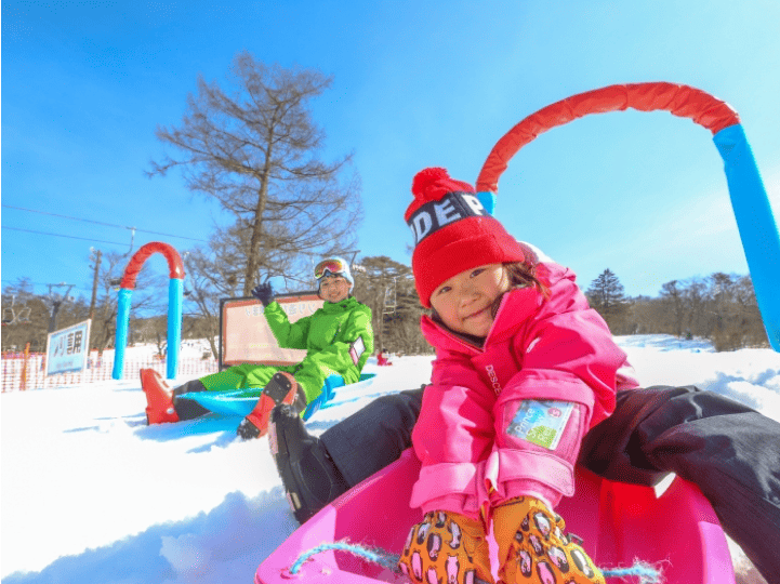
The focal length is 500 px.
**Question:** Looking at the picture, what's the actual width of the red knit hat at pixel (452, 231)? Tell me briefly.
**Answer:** Roughly 0.22 m.

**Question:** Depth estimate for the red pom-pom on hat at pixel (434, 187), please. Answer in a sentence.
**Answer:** It's about 1.04 m away.

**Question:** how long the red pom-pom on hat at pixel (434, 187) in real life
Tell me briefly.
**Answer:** Probably 0.12 m.

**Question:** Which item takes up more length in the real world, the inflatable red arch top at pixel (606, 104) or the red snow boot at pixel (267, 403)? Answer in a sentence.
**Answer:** The inflatable red arch top is the larger one.

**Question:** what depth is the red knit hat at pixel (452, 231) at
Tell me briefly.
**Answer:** Approximately 0.97 m.

